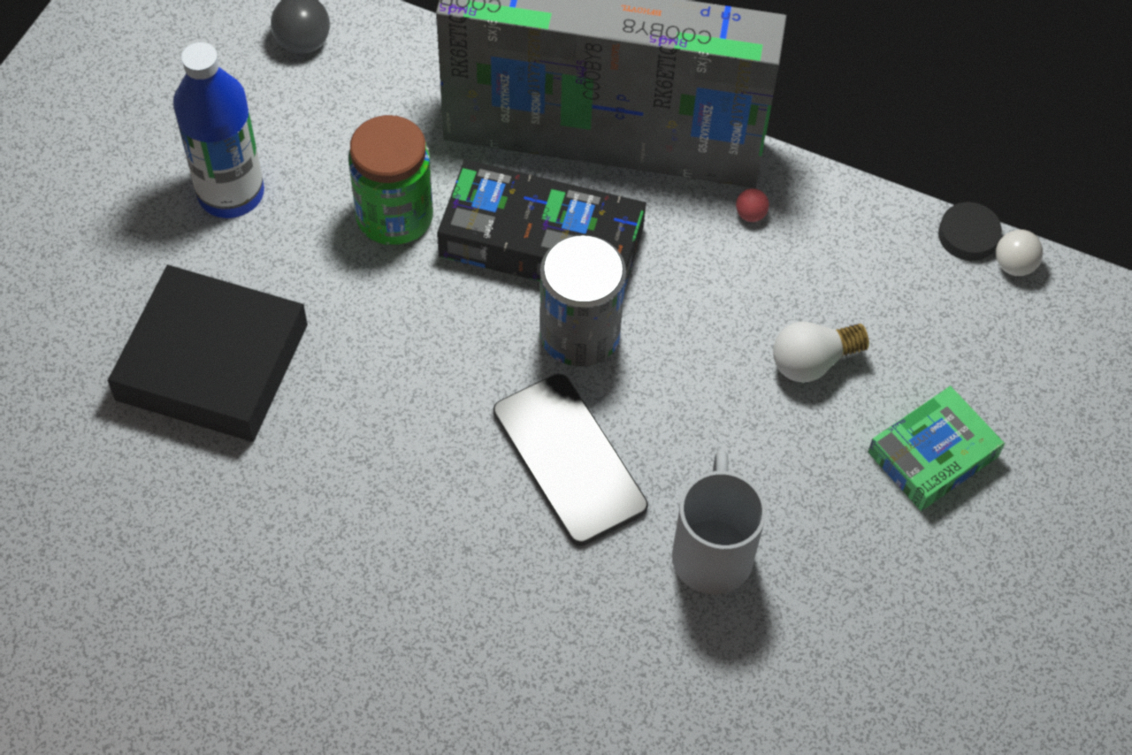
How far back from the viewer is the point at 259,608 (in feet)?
5.098

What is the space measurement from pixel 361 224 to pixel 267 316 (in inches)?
5.42

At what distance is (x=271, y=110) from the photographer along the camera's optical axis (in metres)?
1.813

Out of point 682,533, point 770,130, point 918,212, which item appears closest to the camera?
point 682,533

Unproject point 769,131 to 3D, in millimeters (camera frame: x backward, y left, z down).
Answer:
(-2853, -314, -379)

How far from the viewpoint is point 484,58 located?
5.516ft

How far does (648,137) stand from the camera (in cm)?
173.9

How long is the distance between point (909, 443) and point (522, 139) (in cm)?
47.3

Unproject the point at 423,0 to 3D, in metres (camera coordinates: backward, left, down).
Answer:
(-2.968, 0.229, -0.604)

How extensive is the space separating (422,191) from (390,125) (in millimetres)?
66

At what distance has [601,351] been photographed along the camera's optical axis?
165.8cm

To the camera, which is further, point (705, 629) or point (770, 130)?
point (770, 130)

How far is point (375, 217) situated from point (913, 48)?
148.9 centimetres

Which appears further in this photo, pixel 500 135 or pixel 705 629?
pixel 500 135

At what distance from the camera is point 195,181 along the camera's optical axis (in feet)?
5.631

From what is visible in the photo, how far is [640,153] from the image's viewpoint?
1.762m

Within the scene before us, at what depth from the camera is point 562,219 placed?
67.15 inches
